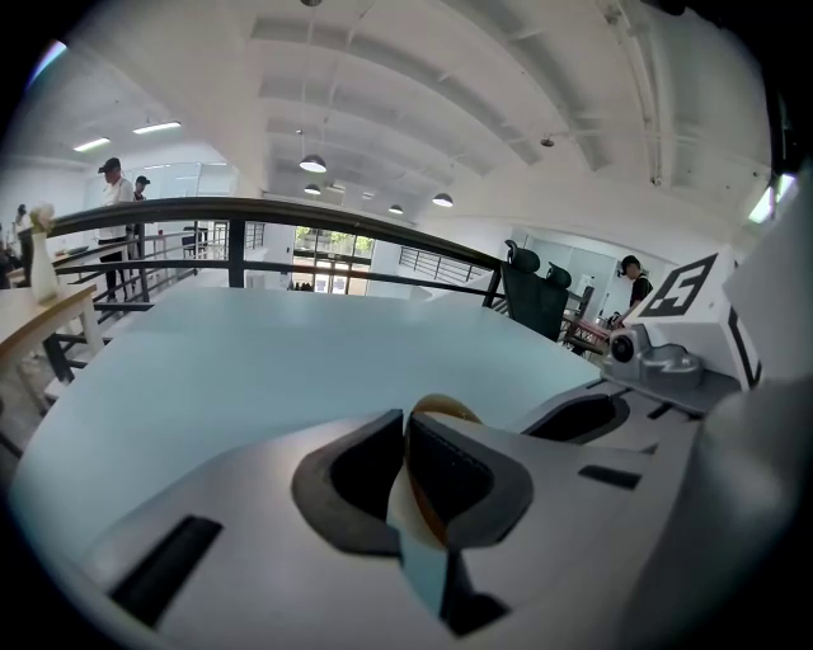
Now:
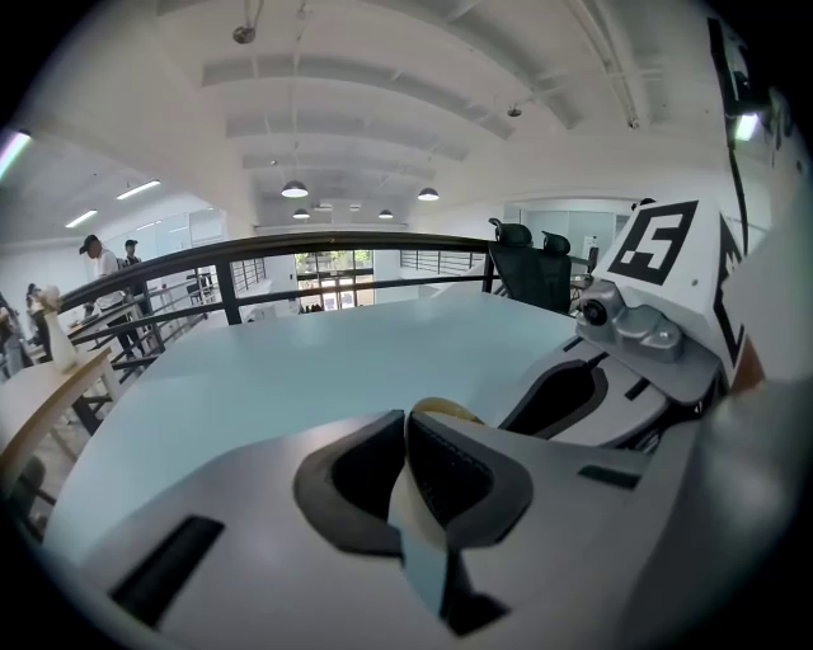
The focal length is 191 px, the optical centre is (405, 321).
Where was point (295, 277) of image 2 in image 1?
[291, 251]
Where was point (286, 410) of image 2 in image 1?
[311, 391]
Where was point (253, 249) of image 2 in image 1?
[273, 213]
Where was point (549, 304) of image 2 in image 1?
[542, 330]
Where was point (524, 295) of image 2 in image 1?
[522, 317]
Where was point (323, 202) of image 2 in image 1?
[337, 183]
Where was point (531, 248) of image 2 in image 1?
[536, 275]
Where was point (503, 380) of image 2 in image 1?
[512, 391]
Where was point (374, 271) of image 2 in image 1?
[371, 262]
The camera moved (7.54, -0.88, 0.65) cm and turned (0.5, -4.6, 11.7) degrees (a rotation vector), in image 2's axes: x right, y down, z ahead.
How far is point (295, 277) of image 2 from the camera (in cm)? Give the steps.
In image 1: (291, 251)
Lens distortion: too large to triangulate
Depth: about 564.4 cm
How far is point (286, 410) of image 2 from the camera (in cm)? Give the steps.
In image 1: (311, 391)
Lens distortion: too large to triangulate
Depth: about 20.6 cm
